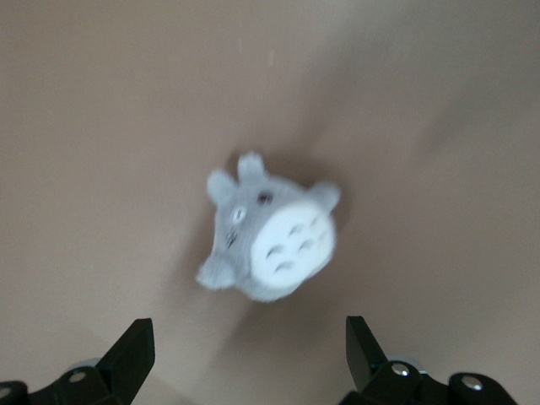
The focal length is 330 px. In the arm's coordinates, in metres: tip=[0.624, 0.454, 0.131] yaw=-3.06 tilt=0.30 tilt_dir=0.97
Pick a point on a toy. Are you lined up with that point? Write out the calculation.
Toy: at (272, 237)
Where the gripper would land: (266, 277)
Error right in the picture ≈ 0.003 m
Error up in the picture ≈ 0.024 m
Picture right, in the arm's axes = (cos(yaw), sin(yaw)) = (cos(-3.06), sin(-3.06)) = (-0.997, -0.082)
Picture up, in the arm's axes = (-sin(yaw), cos(yaw)) = (0.082, -0.997)
Move = error right × picture right + error up × picture up = 0.003 × (-0.997, -0.082) + 0.024 × (0.082, -0.997) = (-0.001, -0.024) m
Goal = tip + move = (0.624, 0.454) + (-0.001, -0.024) = (0.623, 0.430) m
Length of the move = √((-0.001)² + (-0.024)²) = 0.024 m
Lined up (within 0.02 m)? 0.024 ≥ 0.02, so no
